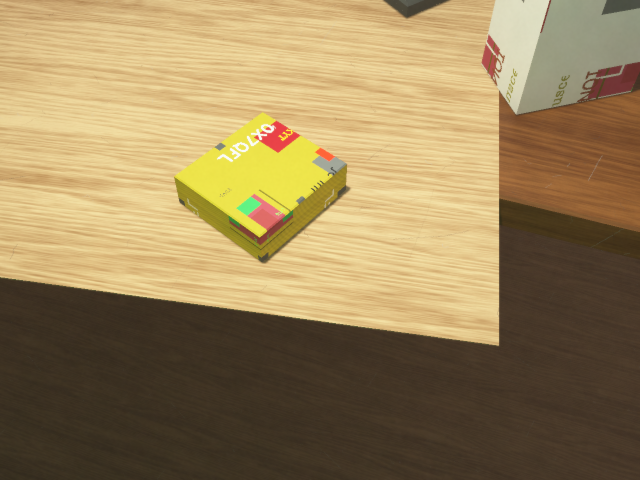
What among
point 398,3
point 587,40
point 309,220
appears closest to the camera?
point 309,220

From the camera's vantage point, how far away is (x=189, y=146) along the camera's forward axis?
50.2 centimetres

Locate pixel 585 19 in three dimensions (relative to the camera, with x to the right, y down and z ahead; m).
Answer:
(0.175, -0.145, 0.473)

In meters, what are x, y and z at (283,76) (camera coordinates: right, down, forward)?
(-0.028, -0.125, 0.551)

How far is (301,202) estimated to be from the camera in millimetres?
437

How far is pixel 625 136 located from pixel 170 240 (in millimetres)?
327

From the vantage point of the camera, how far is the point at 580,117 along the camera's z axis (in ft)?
1.725

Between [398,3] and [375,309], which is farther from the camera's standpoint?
[398,3]

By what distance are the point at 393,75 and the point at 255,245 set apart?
0.666 feet

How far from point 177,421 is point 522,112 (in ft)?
2.473

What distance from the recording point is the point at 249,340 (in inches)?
45.86

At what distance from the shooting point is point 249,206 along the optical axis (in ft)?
1.421

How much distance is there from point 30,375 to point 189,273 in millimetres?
806

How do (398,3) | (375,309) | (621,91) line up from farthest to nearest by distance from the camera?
(398,3) > (621,91) > (375,309)

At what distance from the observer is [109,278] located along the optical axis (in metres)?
0.431

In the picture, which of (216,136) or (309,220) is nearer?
(309,220)

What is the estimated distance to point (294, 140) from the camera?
47.0 cm

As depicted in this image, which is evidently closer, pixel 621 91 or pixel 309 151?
pixel 309 151

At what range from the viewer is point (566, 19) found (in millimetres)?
468

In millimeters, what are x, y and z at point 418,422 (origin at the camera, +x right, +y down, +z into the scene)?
(148, 274, 1079)

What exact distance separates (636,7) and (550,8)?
68 millimetres

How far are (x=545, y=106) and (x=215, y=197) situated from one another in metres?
0.257

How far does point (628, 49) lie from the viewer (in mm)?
506
